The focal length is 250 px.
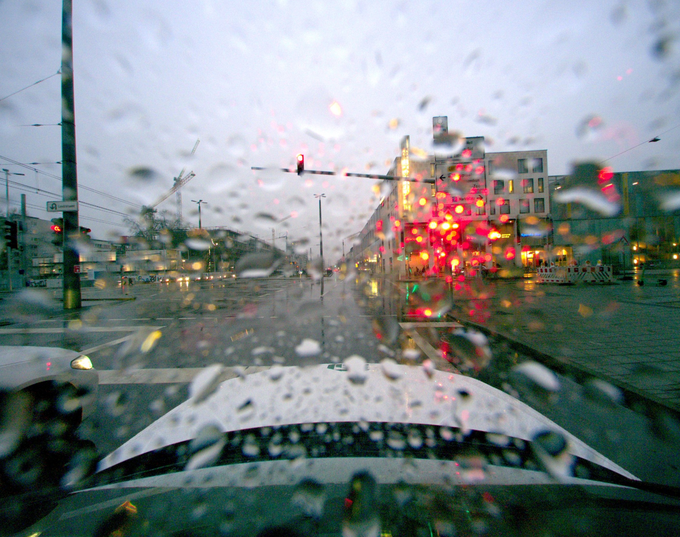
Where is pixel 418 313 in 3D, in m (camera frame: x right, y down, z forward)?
(2.34, 1.47, 8.14)

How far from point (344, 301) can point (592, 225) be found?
5876 cm

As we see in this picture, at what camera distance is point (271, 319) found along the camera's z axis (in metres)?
7.55

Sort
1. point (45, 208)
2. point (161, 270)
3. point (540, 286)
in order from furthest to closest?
point (161, 270) > point (540, 286) > point (45, 208)

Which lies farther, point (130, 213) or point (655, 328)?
point (130, 213)

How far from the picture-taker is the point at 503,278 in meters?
23.3

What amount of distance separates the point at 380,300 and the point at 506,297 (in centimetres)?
4621

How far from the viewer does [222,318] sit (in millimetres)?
7974

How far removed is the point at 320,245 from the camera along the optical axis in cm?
4594

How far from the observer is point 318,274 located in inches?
1757

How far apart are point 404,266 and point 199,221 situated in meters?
38.0

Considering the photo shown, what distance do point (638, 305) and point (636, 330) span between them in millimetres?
3770

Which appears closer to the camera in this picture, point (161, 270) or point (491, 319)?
point (491, 319)

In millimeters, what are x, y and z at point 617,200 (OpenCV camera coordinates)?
(50213, -12101, 46833)

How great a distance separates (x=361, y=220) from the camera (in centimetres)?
5615

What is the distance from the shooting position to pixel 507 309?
26.8 feet

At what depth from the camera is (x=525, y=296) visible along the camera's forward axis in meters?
10.6

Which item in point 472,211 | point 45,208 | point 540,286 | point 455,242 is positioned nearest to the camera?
point 45,208

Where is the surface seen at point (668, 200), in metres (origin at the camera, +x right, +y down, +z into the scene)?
(59.48, -12.01, 46.72)

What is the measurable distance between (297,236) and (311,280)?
706 cm

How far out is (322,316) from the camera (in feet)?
26.1

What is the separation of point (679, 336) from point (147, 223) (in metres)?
95.1

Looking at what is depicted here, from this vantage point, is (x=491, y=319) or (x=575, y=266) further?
(x=575, y=266)
